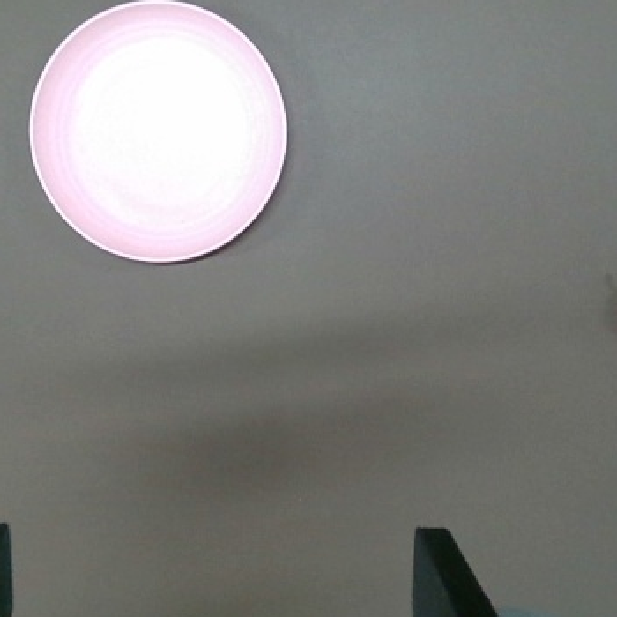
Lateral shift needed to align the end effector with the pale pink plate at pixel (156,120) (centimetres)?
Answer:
Left by 7.0 centimetres.
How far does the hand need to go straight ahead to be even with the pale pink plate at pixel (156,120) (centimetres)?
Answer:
38.7 centimetres.
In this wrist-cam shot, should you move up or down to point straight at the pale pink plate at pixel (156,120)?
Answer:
Up.
